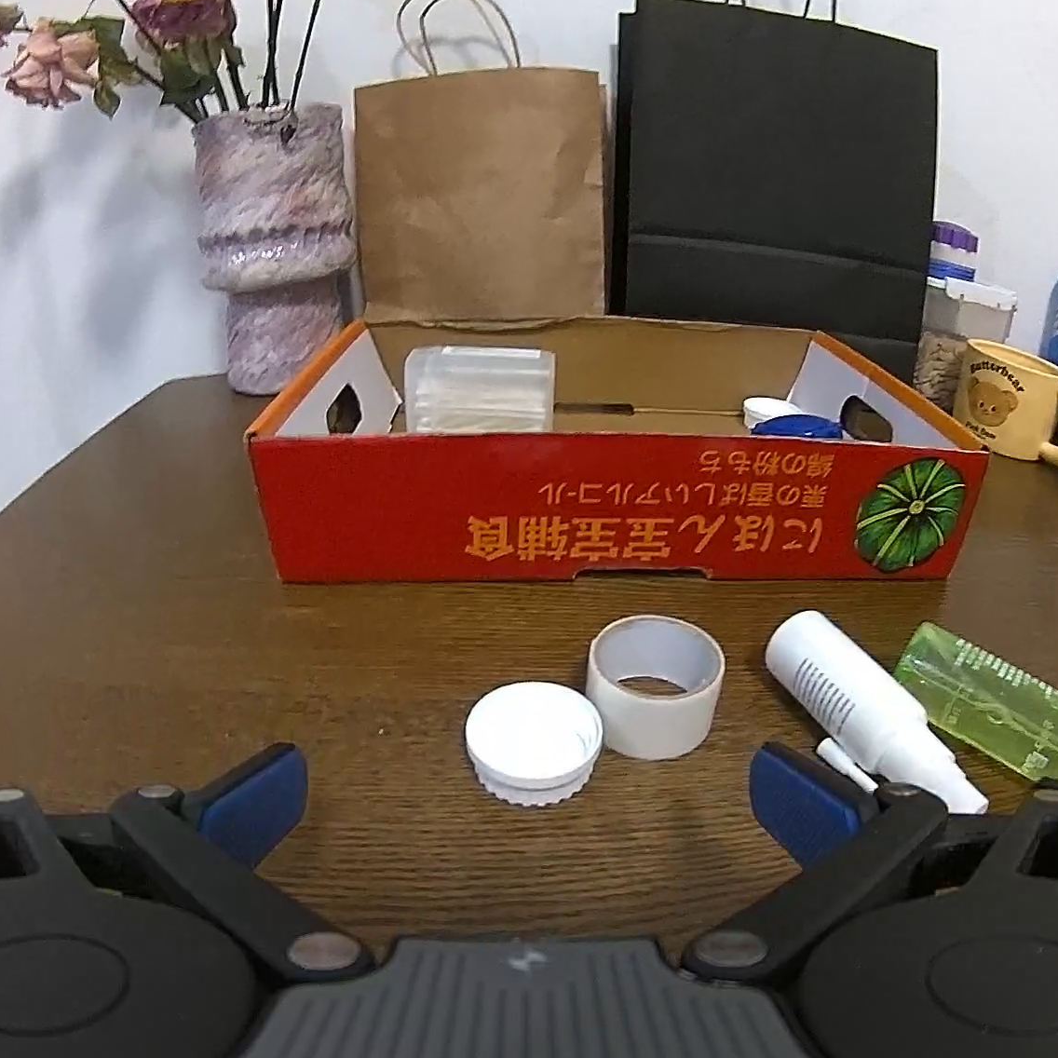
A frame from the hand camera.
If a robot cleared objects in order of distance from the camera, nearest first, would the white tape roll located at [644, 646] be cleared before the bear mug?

yes

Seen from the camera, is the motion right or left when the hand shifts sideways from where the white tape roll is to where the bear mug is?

right

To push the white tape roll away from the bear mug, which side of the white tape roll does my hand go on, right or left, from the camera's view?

right

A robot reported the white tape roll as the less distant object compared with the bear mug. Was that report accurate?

yes

